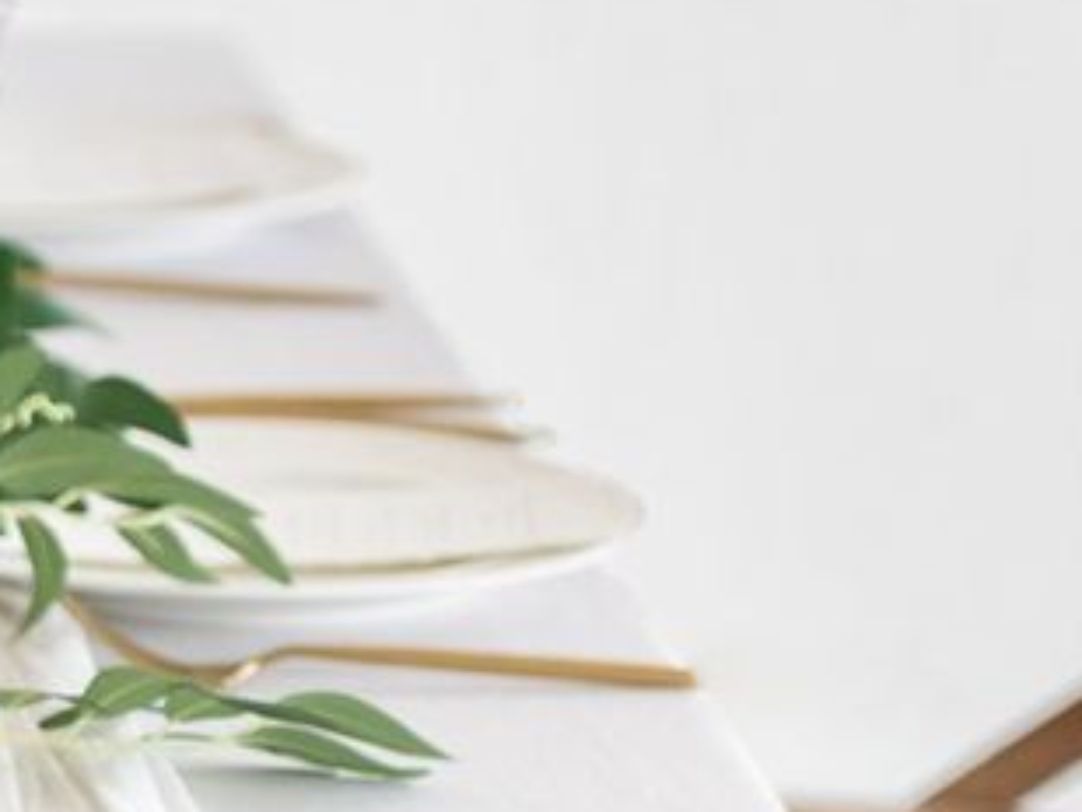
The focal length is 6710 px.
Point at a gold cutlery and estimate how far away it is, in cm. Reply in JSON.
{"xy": [393, 659], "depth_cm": 219.6}
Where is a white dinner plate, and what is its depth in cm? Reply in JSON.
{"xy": [369, 526], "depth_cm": 233.2}
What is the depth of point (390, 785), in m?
2.063
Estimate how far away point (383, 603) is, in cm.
222.5
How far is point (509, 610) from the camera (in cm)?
227.9
